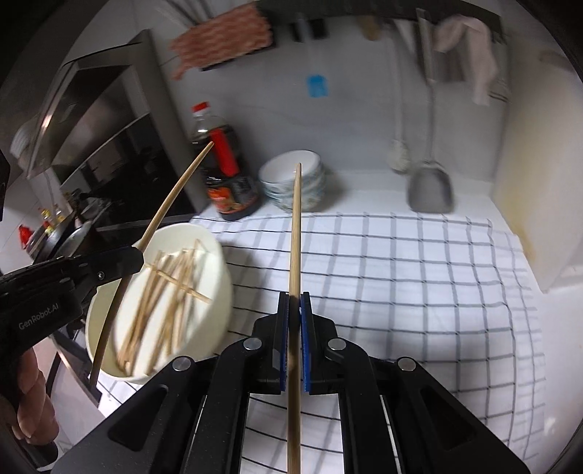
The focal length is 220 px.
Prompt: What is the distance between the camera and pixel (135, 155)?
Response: 42.3 cm.

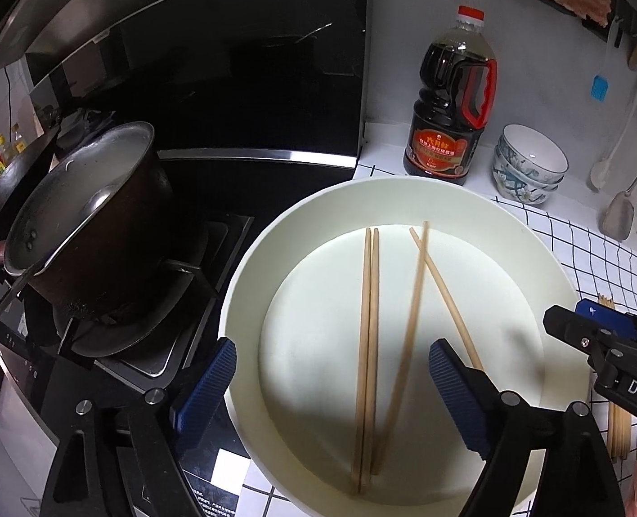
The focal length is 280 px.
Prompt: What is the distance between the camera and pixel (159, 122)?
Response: 40.0 cm.

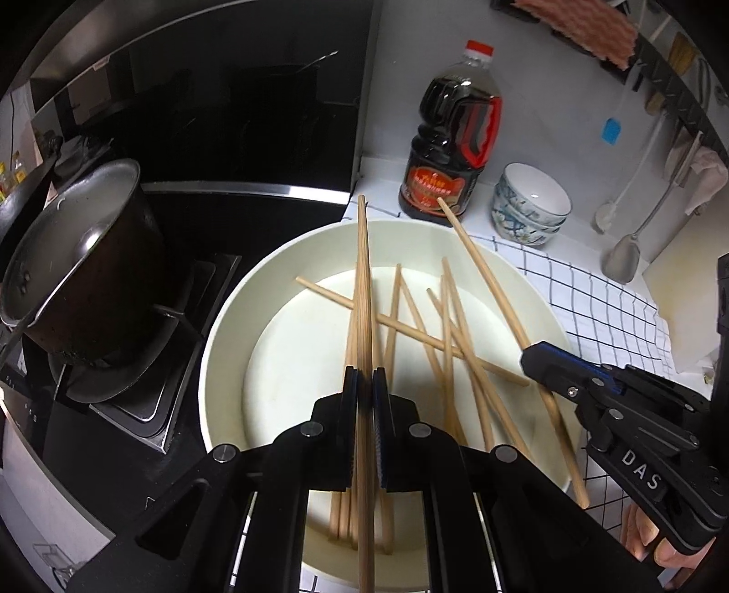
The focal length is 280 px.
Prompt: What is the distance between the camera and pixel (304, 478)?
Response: 6.1 cm.

